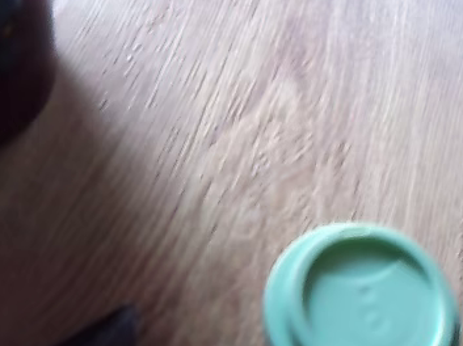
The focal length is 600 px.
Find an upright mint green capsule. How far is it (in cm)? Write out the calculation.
Location: (362, 320)
Edge pixels: (264, 322), (459, 322)
Size in the image = 459 - 264 = 195 px
Real size ≈ 3.5 cm
Depth = focal length * real size / size in the image = 600 * 3.5 / 195 = 10.8 cm
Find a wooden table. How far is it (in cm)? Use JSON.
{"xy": [283, 42], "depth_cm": 19.6}
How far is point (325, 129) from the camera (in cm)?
17.9
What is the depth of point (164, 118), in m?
0.171
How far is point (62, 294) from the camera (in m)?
0.139
